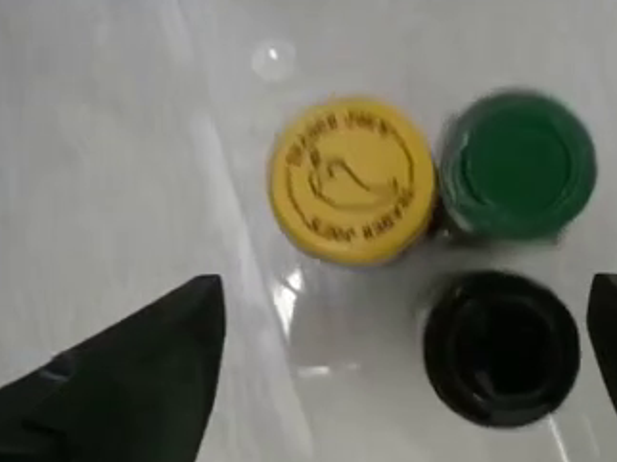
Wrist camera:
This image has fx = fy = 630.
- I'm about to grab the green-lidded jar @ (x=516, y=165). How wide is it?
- approximately 45 mm
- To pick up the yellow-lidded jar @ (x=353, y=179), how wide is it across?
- approximately 49 mm
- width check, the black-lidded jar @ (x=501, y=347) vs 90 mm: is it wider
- no
